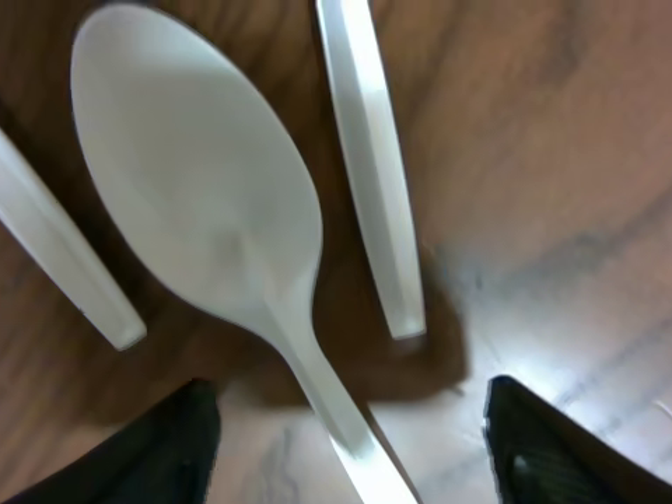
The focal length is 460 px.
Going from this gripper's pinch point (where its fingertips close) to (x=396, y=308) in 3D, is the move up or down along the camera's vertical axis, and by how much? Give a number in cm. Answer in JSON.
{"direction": "up", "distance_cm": 2.2}

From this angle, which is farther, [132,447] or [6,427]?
[6,427]

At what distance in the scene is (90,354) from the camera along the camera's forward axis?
4.07 inches

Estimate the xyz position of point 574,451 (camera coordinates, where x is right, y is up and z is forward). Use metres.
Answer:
(0.033, -0.027, 0.061)

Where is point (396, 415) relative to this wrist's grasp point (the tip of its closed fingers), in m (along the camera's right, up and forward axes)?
(0.013, -0.004, 0.012)

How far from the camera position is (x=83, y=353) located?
0.339 ft

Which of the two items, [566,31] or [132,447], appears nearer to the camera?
[132,447]

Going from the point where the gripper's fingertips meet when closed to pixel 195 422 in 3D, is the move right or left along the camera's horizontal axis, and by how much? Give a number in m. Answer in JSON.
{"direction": "left", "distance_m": 0.028}

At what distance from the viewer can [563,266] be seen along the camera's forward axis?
101 mm

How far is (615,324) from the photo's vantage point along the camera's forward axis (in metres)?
0.104

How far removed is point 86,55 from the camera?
0.084m

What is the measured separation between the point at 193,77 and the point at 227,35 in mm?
14

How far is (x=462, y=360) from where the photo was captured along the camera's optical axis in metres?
0.105

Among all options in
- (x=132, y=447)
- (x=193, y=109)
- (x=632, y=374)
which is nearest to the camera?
(x=132, y=447)

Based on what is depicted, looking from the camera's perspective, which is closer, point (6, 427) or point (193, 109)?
point (193, 109)

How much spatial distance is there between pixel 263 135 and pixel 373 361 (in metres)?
0.056

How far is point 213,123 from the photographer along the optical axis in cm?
8.7

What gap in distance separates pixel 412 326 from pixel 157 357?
0.191ft

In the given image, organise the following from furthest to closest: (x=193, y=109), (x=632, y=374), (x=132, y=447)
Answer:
(x=632, y=374), (x=193, y=109), (x=132, y=447)

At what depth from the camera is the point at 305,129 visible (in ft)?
0.311

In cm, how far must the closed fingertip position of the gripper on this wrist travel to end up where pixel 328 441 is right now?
1.8

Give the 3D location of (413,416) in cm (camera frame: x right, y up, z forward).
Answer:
(1.9, -3.9, 10.8)

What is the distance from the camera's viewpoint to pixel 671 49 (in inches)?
3.64

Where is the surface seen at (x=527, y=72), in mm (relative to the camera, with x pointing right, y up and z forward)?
(40, 38, 93)

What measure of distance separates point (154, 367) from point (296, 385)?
3.2 cm

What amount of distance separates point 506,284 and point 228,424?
72 millimetres

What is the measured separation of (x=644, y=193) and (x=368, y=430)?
0.270 ft
